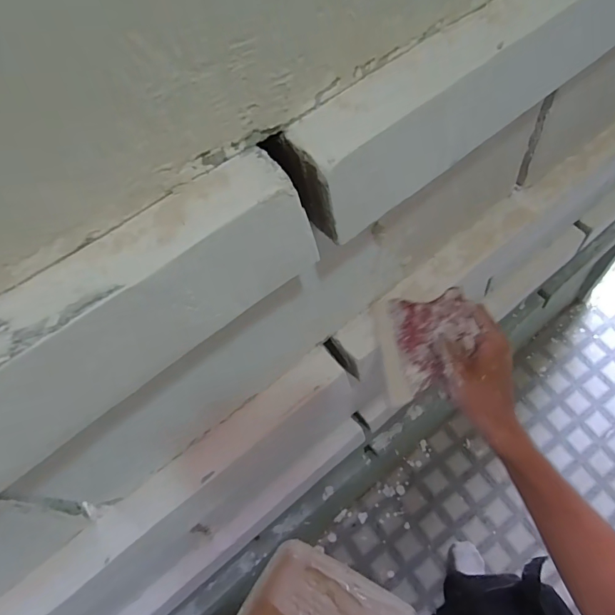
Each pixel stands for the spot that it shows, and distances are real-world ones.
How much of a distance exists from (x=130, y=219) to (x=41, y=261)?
0.047 metres

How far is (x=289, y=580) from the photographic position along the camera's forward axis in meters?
0.474

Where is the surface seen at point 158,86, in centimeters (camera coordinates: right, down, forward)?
(-6.5, -9.9, 23.2)

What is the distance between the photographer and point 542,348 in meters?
1.569

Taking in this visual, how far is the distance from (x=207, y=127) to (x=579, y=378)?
5.479 ft

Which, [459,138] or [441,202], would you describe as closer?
[459,138]

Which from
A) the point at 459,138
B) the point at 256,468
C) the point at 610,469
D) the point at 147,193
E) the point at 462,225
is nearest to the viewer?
the point at 147,193

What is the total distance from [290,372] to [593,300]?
163.9 centimetres

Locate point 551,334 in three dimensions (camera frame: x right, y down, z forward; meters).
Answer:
(0.948, 0.106, 1.578)

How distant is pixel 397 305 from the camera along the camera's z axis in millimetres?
501

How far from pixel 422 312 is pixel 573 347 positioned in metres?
1.406

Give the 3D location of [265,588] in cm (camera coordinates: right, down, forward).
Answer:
(-4.2, 29.9, 45.5)

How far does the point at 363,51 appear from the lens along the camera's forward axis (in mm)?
287

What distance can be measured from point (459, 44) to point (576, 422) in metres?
1.511

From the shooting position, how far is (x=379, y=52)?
0.962 feet

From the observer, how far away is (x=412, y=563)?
1.270 m

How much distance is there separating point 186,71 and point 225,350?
0.260 m

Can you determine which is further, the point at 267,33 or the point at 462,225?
the point at 462,225

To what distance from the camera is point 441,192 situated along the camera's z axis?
1.531 ft

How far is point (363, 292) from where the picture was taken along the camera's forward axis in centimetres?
49.8

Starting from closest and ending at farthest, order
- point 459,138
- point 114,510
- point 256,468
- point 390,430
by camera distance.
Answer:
point 459,138, point 114,510, point 256,468, point 390,430

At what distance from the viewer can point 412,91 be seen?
0.942 ft

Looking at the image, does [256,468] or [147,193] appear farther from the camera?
[256,468]
